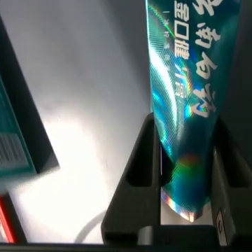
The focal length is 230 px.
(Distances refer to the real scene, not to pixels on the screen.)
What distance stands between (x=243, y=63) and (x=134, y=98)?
0.10 meters

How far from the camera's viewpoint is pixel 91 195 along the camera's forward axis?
19.6 centimetres

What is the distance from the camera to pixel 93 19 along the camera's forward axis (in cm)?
20.9

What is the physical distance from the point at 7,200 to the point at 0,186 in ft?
0.20

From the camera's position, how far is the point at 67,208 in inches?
7.73

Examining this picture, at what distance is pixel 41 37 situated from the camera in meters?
0.21

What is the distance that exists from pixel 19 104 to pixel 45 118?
23mm

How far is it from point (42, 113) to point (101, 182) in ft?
0.24

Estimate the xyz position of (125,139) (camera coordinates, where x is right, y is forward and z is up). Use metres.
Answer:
(0.001, 0.197, -0.012)

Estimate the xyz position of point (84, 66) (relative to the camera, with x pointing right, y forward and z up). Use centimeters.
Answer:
(-3.5, 20.5, 5.1)

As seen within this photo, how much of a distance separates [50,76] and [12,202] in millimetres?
106

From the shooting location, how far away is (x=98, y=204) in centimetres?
19.4

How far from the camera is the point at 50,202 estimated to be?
0.20 meters

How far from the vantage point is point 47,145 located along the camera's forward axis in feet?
0.65

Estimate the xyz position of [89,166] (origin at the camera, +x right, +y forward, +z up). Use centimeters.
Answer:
(-2.9, 19.7, -3.3)

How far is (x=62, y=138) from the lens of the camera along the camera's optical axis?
7.83 inches

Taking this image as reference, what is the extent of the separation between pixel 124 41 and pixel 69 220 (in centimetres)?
15.7

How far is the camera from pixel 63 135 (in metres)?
0.20
